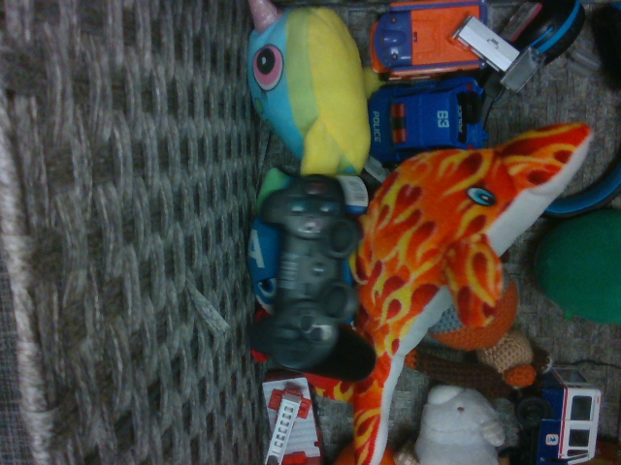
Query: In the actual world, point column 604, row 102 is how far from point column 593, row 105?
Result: 0.5 cm.
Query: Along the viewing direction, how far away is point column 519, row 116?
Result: 25.9 cm.
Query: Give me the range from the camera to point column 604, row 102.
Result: 25.5 cm.
